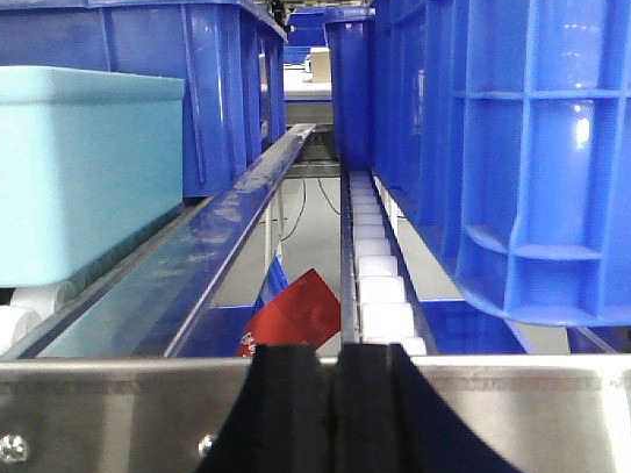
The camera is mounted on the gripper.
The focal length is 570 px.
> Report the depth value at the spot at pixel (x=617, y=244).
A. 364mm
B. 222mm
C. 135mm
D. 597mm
B
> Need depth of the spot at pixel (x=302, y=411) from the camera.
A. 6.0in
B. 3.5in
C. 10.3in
B
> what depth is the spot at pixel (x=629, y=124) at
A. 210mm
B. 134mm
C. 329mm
A
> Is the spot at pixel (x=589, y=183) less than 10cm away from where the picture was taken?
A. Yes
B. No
B
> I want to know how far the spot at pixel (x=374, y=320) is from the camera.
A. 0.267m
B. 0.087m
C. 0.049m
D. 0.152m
A
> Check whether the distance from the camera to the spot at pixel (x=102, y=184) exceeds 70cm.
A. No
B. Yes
A
